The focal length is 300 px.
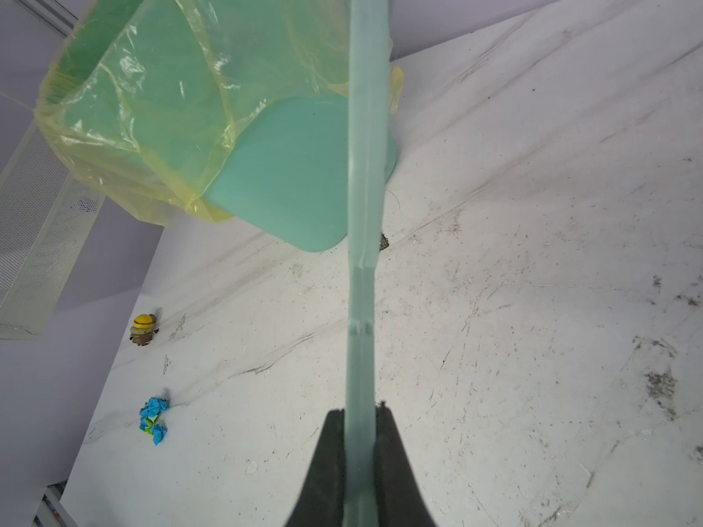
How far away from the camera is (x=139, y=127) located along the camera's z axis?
0.584 ft

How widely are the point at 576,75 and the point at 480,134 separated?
0.328 ft

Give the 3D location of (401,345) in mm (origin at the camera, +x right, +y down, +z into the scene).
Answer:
(50, 76, 296)

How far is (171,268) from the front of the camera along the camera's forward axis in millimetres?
571

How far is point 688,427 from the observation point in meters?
0.186

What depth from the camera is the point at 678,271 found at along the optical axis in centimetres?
20.9

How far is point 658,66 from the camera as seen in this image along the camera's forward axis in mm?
254

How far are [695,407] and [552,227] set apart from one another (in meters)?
0.142

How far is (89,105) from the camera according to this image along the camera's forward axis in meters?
0.166

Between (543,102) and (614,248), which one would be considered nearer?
(614,248)

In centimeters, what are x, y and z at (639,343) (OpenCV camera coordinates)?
(20.5, 5.3, 20.9)

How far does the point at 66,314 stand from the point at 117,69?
0.586 meters

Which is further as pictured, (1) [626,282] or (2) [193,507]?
(2) [193,507]

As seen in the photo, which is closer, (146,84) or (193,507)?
(146,84)

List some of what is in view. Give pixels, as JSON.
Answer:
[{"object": "green brush", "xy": [366, 205]}]

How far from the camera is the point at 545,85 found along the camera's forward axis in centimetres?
30.3

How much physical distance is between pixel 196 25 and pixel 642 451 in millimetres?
366

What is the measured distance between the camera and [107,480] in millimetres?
466
